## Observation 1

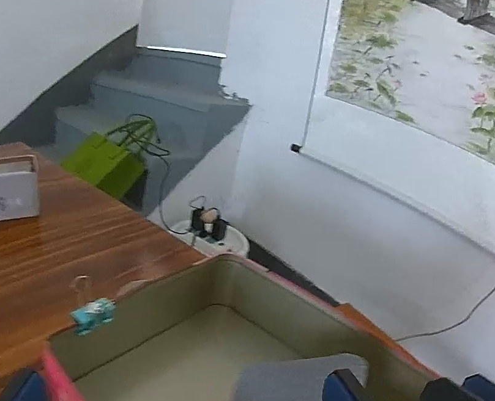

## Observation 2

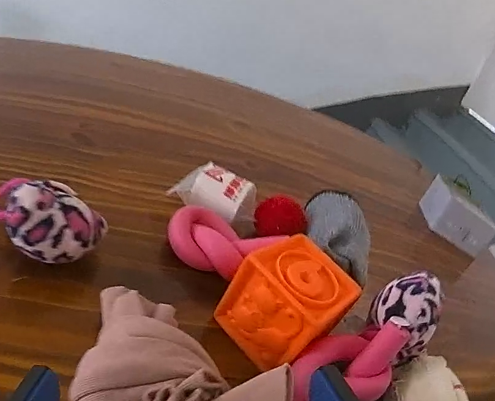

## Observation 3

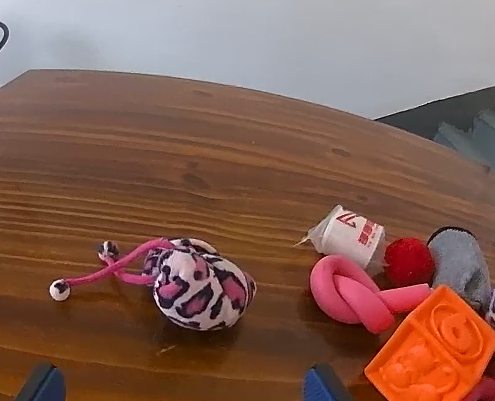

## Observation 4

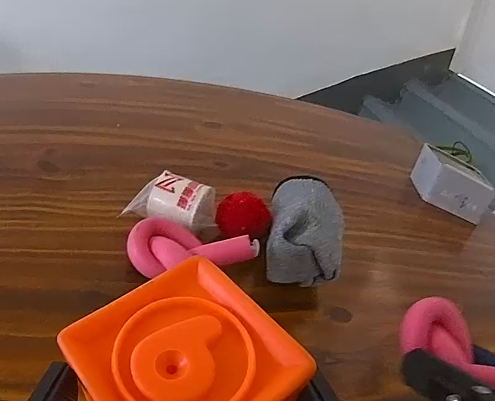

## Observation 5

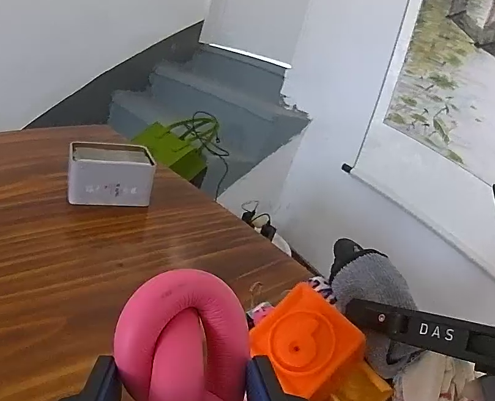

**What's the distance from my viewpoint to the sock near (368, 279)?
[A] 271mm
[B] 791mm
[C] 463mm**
A

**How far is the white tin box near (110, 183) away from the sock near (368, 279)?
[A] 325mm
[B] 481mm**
A

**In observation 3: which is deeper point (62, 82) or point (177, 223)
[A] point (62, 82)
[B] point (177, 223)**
A

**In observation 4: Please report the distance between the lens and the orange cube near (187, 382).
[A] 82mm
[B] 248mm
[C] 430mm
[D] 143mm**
A

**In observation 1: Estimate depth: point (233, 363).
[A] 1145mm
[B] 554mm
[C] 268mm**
C

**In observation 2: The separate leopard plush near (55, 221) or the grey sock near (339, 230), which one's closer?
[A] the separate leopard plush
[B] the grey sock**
A

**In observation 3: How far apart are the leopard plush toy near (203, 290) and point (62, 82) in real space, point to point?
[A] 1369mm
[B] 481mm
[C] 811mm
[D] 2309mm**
B

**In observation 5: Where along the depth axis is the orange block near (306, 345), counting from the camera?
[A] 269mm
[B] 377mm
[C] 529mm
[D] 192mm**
D

